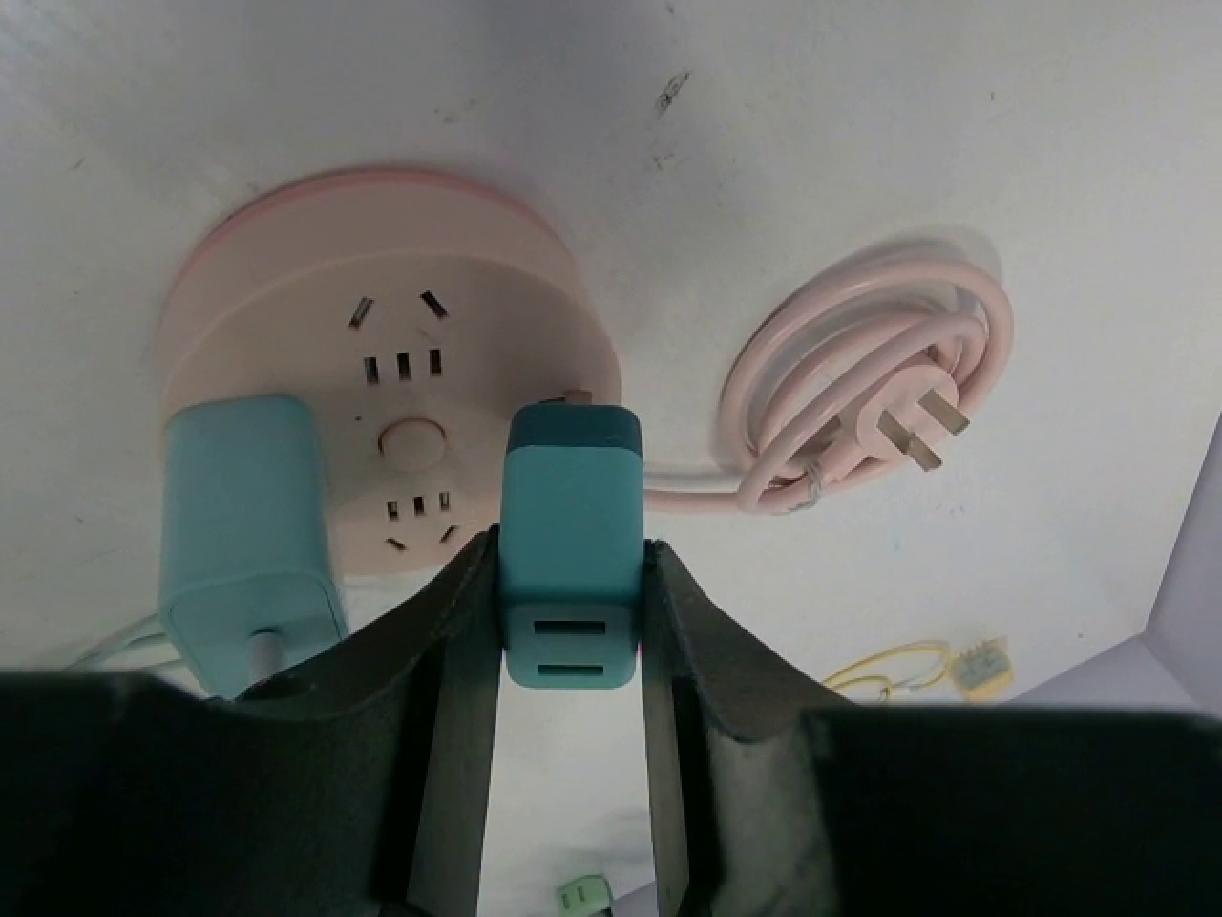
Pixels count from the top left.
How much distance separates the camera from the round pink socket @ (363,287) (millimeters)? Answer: 134 millimeters
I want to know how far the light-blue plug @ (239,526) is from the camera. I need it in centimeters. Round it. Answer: 12 centimeters
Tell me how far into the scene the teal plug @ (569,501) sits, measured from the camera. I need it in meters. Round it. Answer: 0.13 meters
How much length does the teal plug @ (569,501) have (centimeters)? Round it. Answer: 5 centimeters
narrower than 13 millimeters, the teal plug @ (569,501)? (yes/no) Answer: No
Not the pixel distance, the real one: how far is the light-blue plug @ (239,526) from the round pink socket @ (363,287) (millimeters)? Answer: 47 millimeters
